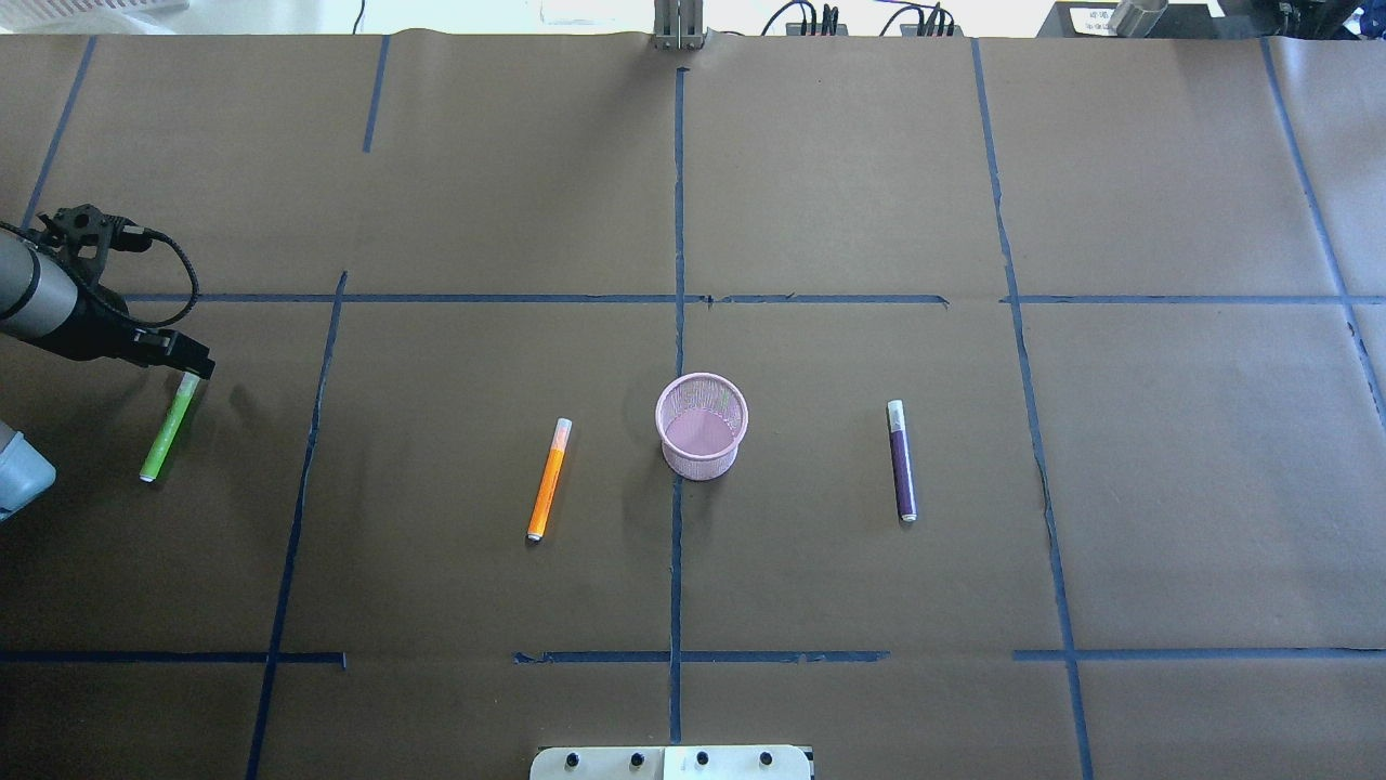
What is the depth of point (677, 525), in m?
0.803
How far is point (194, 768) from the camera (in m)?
0.713
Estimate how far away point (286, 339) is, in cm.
88.0
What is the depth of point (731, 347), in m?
0.881
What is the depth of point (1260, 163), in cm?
97.8
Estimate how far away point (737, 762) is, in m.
0.710
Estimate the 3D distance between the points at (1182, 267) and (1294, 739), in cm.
52.4
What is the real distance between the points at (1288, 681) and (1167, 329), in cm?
38.8
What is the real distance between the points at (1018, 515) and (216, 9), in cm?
138.3
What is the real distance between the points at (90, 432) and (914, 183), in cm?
100.1
